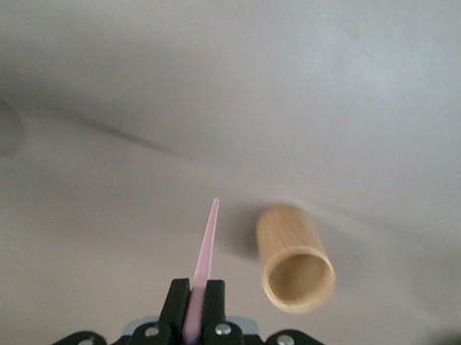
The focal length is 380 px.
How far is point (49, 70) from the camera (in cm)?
48.6
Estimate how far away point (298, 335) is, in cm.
11.0
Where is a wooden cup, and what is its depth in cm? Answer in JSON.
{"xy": [299, 271], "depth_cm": 49.2}
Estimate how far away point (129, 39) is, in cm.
47.0
